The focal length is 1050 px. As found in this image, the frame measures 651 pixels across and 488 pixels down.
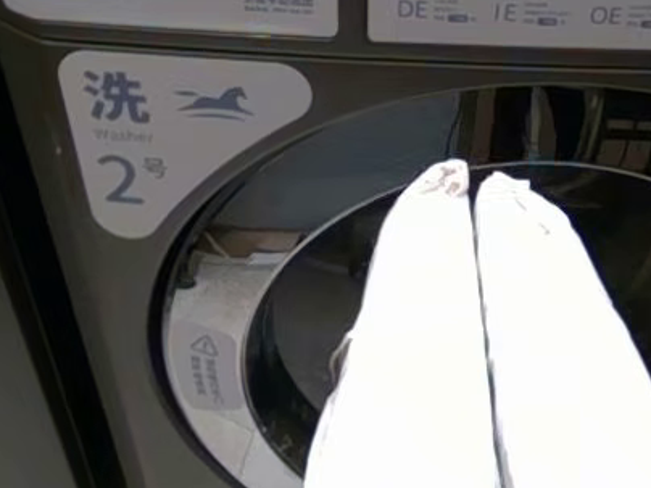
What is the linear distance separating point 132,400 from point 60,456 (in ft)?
0.526

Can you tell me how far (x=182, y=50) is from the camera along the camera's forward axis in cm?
60.8

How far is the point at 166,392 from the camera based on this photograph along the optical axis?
2.789 ft

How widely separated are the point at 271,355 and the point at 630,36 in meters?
0.384

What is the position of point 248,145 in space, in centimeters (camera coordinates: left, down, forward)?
(4.5, -6.0, 65.1)

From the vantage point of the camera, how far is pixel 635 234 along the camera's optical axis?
2.323ft

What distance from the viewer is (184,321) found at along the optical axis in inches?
30.94

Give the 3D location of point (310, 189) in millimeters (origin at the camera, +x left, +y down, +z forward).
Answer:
(8, -35, 685)

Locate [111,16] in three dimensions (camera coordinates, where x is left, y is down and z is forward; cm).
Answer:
(11.7, -12.6, 59.7)

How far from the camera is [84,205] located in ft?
2.320

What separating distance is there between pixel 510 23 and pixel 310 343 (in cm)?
32.8

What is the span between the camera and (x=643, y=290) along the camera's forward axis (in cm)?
74.6

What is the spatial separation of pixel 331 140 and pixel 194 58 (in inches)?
3.85

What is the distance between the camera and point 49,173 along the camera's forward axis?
0.703 m

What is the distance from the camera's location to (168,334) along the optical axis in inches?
31.38

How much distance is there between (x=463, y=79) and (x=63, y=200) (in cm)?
28.2

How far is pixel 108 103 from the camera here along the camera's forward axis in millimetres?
642
